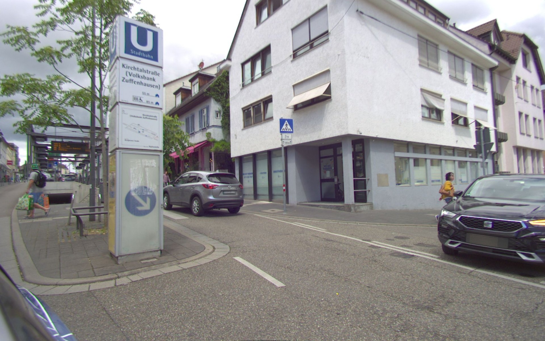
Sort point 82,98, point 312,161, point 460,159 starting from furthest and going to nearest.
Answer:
point 460,159
point 312,161
point 82,98

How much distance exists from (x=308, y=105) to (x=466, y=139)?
1092cm

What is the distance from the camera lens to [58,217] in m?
8.92

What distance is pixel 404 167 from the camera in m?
13.7

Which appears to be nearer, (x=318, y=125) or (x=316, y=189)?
(x=318, y=125)

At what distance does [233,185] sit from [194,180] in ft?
4.92

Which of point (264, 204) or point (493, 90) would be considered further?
point (493, 90)

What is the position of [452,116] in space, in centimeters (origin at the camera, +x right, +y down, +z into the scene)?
(1040, -289, 1599)

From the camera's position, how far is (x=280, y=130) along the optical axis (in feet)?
37.0

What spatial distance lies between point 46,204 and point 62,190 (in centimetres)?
2686

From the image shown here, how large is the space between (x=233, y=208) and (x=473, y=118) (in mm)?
15875

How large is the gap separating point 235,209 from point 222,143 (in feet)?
33.1

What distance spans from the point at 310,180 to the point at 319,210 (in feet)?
11.0

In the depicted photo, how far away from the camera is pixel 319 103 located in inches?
468

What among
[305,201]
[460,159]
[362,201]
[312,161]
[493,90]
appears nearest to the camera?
[362,201]

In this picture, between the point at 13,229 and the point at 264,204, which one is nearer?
the point at 13,229

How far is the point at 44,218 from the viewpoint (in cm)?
871

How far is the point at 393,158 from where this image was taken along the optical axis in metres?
12.8

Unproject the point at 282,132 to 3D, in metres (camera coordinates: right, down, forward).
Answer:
(0.69, -1.73, 13.74)

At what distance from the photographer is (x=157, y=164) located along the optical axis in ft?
16.3

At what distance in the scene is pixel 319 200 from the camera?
1297 centimetres

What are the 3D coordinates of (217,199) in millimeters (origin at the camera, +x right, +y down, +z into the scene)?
(-1710, 978, 9529)

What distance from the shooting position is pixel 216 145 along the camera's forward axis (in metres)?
19.6
